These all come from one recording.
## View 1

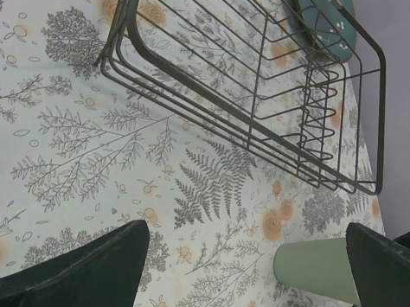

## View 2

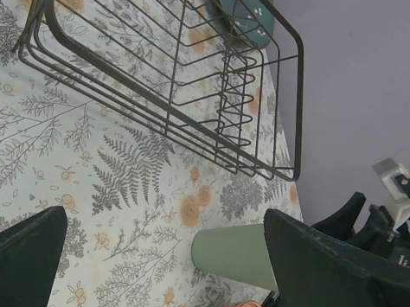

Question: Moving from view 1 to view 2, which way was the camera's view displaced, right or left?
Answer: Right

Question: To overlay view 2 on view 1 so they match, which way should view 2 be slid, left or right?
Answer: Right

